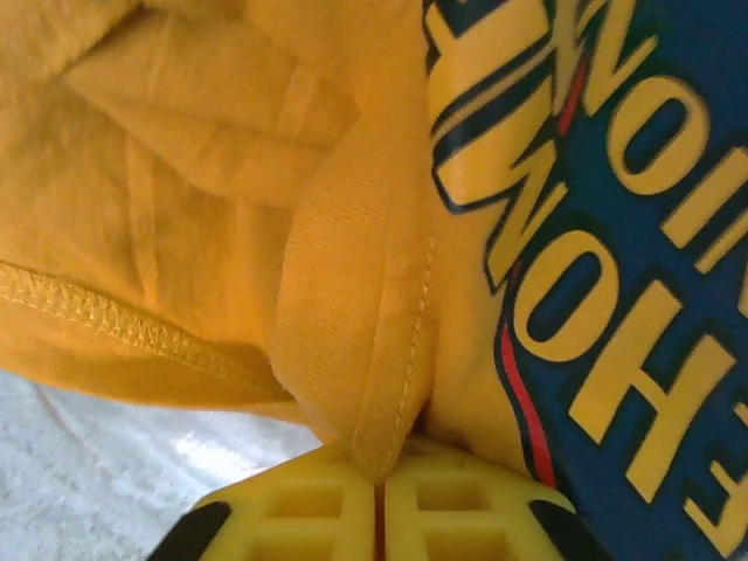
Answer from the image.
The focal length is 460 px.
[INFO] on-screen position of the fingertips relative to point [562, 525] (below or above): above
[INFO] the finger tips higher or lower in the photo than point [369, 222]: lower
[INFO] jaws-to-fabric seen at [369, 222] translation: left by 0.2cm, up by 4.9cm, back by 0.0cm
